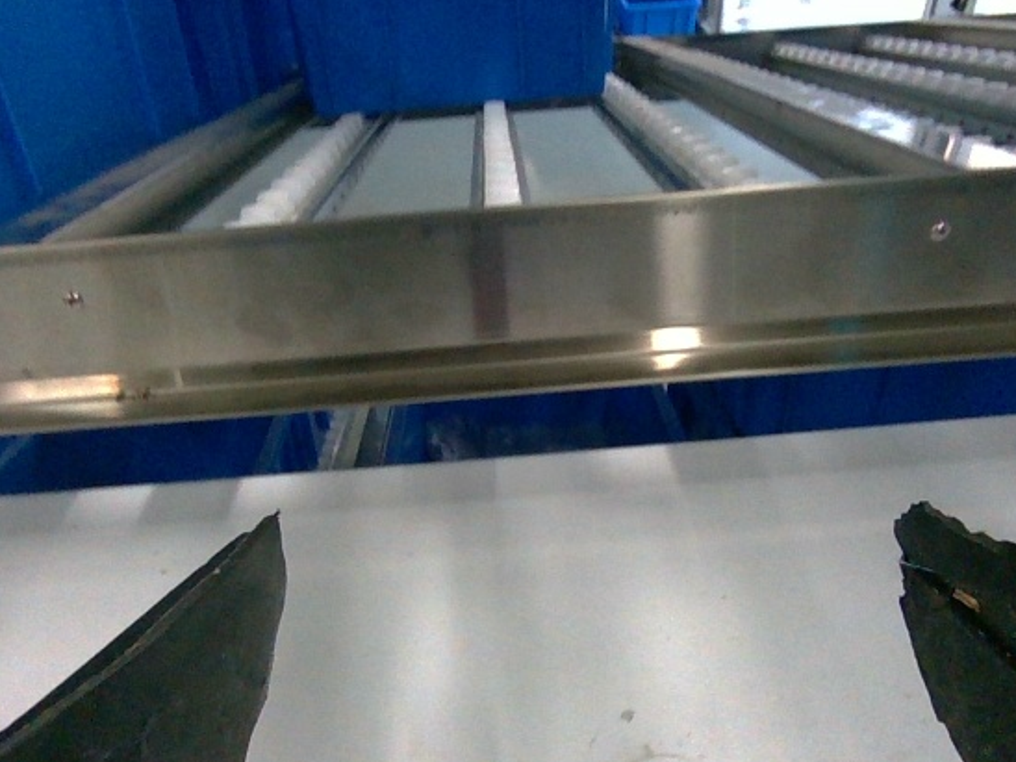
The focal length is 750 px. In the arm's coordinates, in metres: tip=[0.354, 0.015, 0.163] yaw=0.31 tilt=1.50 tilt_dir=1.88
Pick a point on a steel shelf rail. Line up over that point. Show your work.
Steel shelf rail: pixel (141, 336)
Where the gripper would land: below the image
Offset right in the image ~ -0.189 m
Offset up in the image ~ 0.235 m
Image right, in the arm's axes = (cos(yaw), sin(yaw)) = (cos(0.31), sin(0.31)) = (0.952, 0.305)
Image up, in the arm's axes = (-sin(yaw), cos(yaw)) = (-0.305, 0.952)
Move = offset right * image right + offset up * image up = -0.189 * (0.952, 0.305) + 0.235 * (-0.305, 0.952) = (-0.252, 0.166) m
Goal = tip + move = (0.354, 0.015) + (-0.252, 0.166) = (0.102, 0.181) m
Length of the move = sqrt((-0.252)**2 + 0.166**2) = 0.302 m
Lined up before moving (within 0.02 m)? 0.302 >= 0.02, so no
